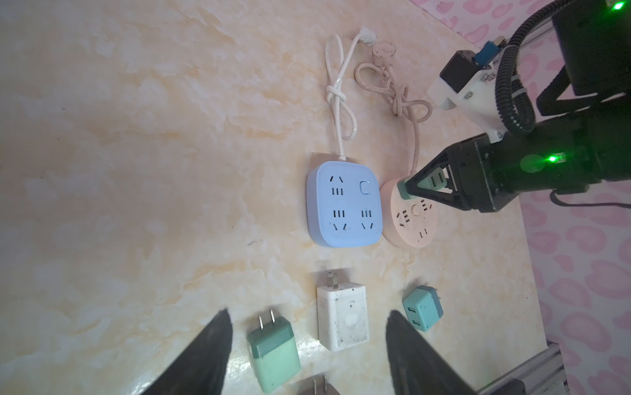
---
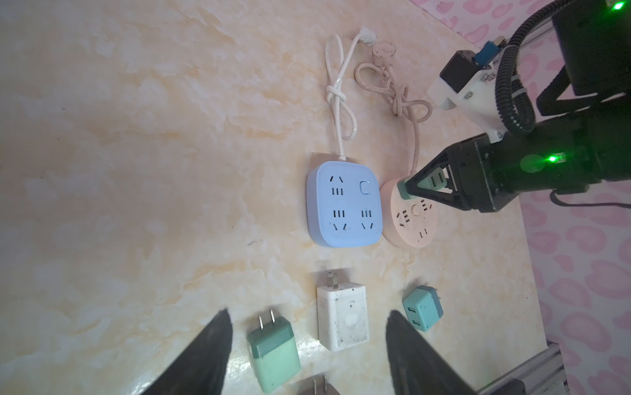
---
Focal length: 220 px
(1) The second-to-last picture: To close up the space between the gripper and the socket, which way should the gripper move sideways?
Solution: right
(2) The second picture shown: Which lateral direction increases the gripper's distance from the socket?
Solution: left
